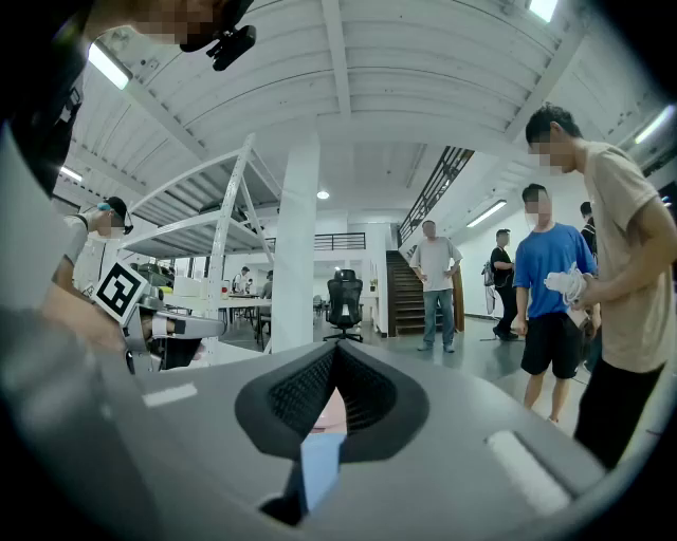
> How far is pixel (379,135) from me, looking through this camera, in metres? No need to be exact. Answer in JSON.
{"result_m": 1.3}
> Depth reading at pixel (261,303), in metres? No need to be exact. Answer in JSON.
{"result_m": 1.0}
> From the camera, how far is pixel (310,271), in metres? No need to be exact. Answer in JSON.
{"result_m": 1.2}
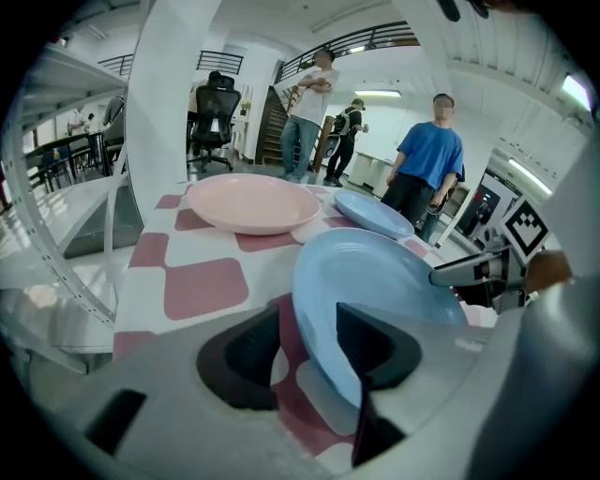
> How far is pixel (321,150) from me, looking through this camera, in metres? No need to be exact. Answer in JSON.
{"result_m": 2.8}
> Depth reading at pixel (189,220), in metres? No need to be exact. Answer in JSON.
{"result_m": 0.2}
> From the camera, how far is pixel (391,131), in metres? No need to be exact. Answer in JSON.
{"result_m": 2.5}
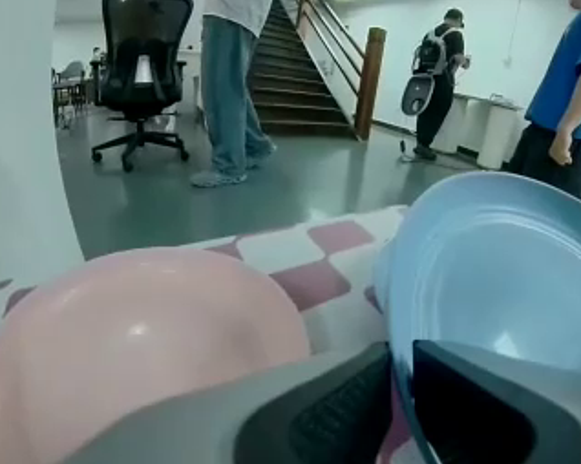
> How far is pixel (293,57) from me, looking through this camera, in metres? No need to be exact. Answer in JSON.
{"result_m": 3.5}
> Depth reading at pixel (355,4), in metres? No need to be exact. Answer in JSON.
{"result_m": 4.1}
> From the camera, how far is pixel (169,75), in metres? No need to be exact. Answer in JSON.
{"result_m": 1.6}
